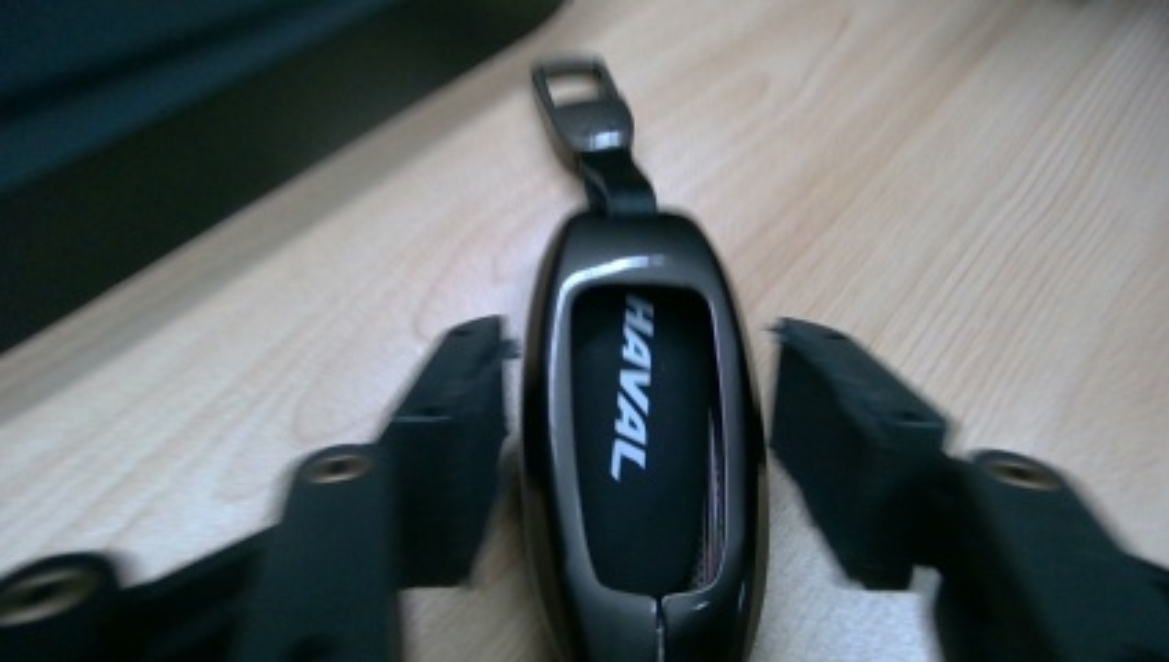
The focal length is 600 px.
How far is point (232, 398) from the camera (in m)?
0.115
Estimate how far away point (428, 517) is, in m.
0.070
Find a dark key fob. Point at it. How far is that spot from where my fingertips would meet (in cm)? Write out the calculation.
Where the fingertips would meet: at (635, 371), depth ≈ 11.4 cm
Dark key fob: at (643, 428), depth ≈ 8.6 cm
Ahead = object depth - fingertip depth = 8.6 - 11.4 = -2.8 cm
Right of the fingertips ≈ -0.1 cm
Down from the fingertips ≈ 0.7 cm
Distance = √(ahead² + right² + down²) = √((-2.8)² + (-0.1)² + 0.7²) = 2.9 cm
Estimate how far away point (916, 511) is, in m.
0.067
